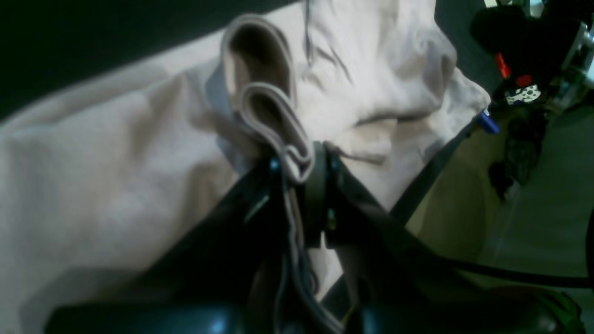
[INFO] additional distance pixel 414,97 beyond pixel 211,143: 101 mm.
